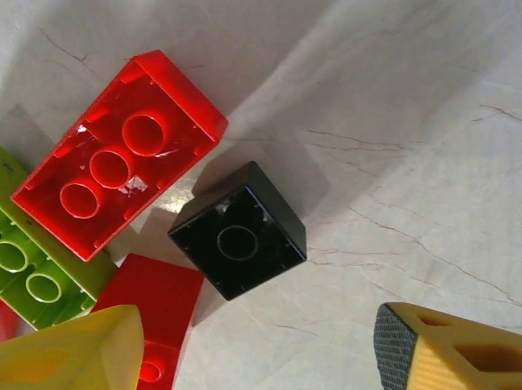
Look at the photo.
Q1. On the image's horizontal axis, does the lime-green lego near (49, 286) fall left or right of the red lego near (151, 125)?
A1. Left

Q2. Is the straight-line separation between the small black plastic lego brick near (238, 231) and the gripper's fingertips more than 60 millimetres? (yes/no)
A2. No

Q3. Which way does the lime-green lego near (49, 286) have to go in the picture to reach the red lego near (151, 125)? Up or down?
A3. Up

